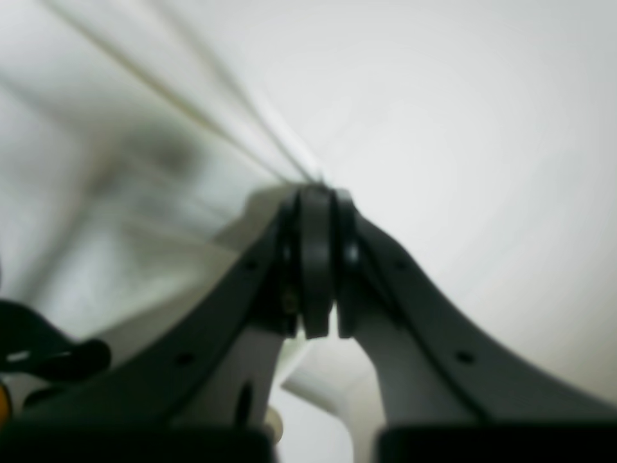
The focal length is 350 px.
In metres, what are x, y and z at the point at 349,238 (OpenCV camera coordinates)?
(0.011, 0.002, 0.095)

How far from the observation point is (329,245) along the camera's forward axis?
92 millimetres

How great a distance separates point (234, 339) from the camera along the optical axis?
0.214ft

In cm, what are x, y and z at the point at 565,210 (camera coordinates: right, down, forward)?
(34.9, -2.8, 45.7)

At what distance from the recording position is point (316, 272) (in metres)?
0.091

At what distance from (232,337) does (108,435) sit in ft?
0.088

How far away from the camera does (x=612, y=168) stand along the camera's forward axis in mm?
427

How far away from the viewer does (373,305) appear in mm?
84

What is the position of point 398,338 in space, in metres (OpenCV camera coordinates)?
(0.018, 0.022, 0.071)

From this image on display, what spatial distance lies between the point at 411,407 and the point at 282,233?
5.2cm

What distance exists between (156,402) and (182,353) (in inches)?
0.43

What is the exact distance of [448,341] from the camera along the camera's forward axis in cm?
6.1

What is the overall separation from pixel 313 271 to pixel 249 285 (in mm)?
19

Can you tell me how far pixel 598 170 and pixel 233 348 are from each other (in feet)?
1.774

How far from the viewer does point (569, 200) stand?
0.450 meters

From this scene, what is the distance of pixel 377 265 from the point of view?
0.276 feet

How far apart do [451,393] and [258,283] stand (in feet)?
0.146

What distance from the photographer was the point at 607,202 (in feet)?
1.469
